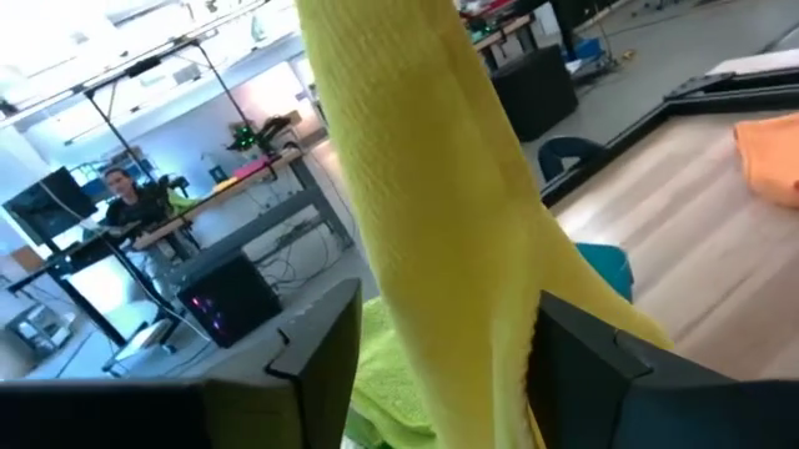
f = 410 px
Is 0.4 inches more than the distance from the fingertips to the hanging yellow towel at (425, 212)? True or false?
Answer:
False
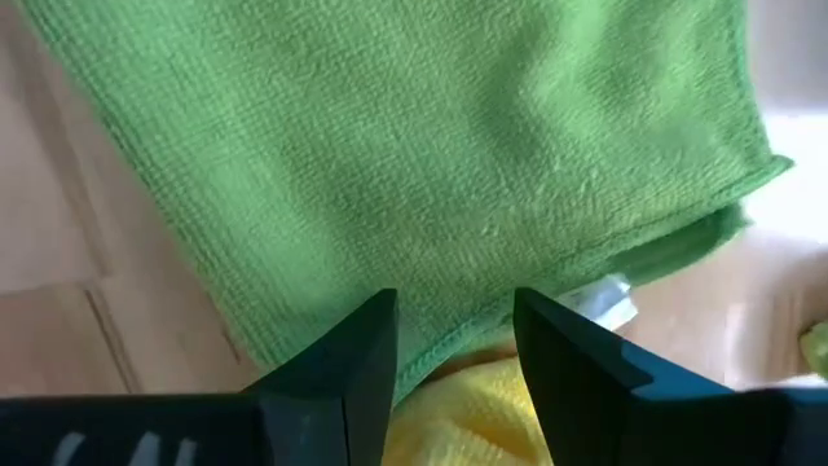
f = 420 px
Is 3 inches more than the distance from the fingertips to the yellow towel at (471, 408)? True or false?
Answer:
True
